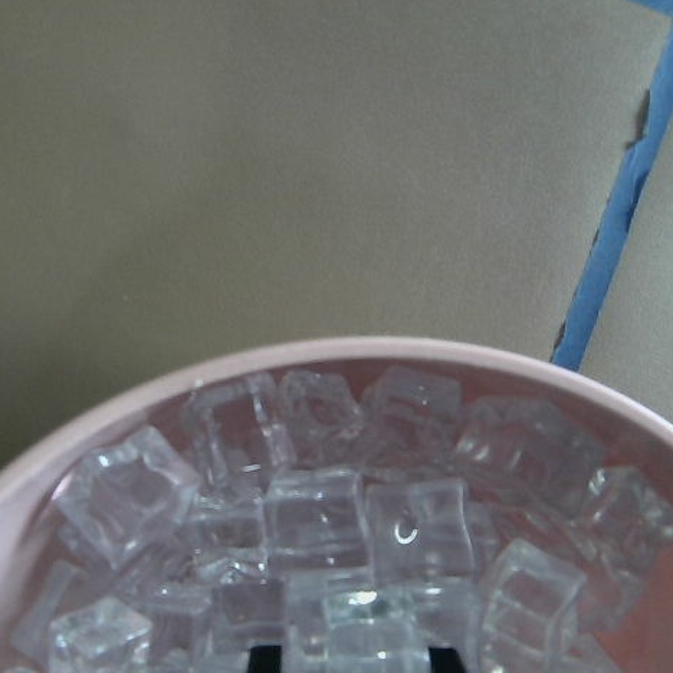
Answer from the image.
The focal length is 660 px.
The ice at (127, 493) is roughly 1.1 inches across.
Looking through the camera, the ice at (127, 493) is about 6.1 inches away.
